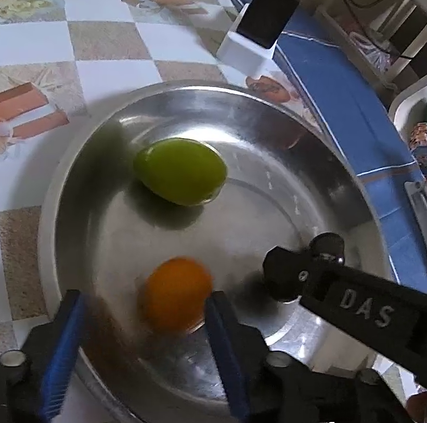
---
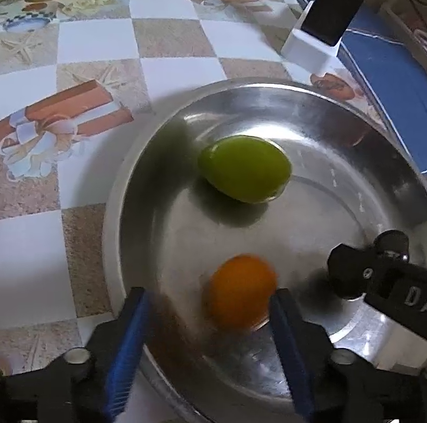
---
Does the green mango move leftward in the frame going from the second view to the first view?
yes
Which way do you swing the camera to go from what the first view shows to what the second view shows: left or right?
left
